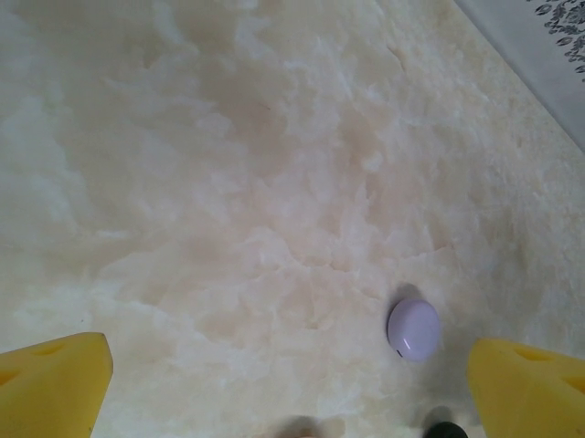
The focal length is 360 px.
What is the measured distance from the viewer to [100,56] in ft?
0.595

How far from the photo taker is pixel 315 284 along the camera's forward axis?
24.9 cm

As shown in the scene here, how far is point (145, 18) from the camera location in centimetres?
19.5

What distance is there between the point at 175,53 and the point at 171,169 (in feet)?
0.221

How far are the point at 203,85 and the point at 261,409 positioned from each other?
0.653 feet

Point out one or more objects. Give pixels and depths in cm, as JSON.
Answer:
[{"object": "purple case", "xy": [413, 328], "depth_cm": 27.3}]

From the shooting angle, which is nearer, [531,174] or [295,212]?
[295,212]

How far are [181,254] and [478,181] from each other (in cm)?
32.1

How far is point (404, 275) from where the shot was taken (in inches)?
11.83

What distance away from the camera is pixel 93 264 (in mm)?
174

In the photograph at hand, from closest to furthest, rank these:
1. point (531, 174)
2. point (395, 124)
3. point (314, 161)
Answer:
point (314, 161) < point (395, 124) < point (531, 174)

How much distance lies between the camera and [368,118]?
289mm

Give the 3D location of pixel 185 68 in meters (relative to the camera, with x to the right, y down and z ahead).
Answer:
(-0.058, -0.088, 0.206)

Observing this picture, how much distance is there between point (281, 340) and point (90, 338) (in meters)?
0.158

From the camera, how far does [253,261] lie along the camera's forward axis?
0.223 m

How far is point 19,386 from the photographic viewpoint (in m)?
0.065

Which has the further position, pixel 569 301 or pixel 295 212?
pixel 569 301

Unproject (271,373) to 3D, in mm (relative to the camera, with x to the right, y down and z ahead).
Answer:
(-9, 95, 225)
